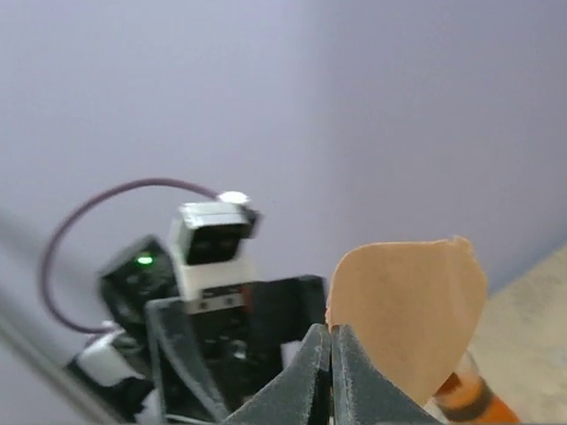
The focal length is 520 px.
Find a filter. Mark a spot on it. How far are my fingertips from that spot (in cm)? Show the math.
Where the fingertips would meet: pixel (331, 331), depth: about 15.0 cm
Filter: pixel (411, 307), depth: about 17.0 cm
Forward = object depth - fingertip depth = 17.0 - 15.0 = 2.0 cm
Right of the fingertips: about 2.6 cm
Down from the fingertips: about -0.6 cm
Straight-line distance = sqrt(forward^2 + right^2 + down^2) = sqrt(2.0^2 + 2.6^2 + (-0.6)^2) = 3.3 cm
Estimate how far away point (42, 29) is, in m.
0.69
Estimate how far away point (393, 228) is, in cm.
89.8
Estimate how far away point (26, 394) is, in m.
0.88
